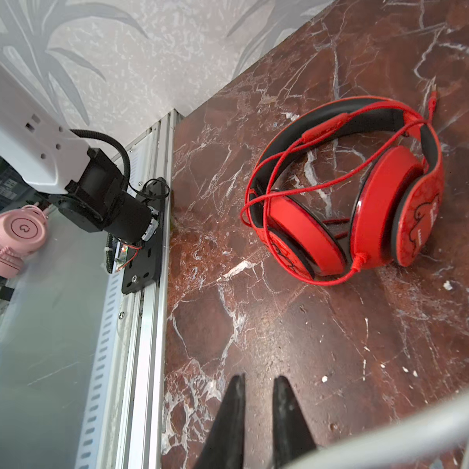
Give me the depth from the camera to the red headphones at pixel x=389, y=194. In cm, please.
16.5
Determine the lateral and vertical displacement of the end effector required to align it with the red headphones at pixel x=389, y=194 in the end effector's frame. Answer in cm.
right: 8.6 / up: 3.5
